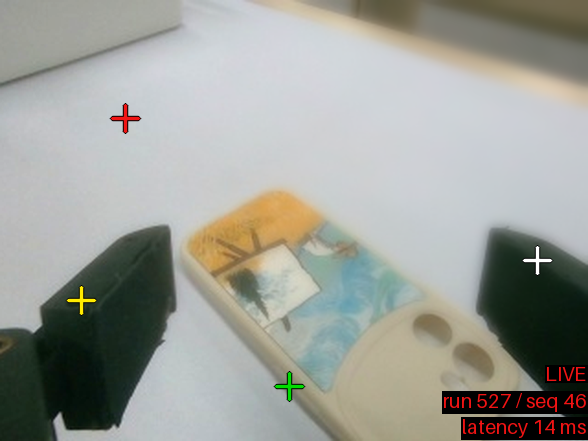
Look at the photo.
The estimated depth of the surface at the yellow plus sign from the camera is 7 cm.
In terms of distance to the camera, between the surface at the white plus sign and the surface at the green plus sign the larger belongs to the surface at the green plus sign.
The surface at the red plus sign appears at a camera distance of 33 cm.
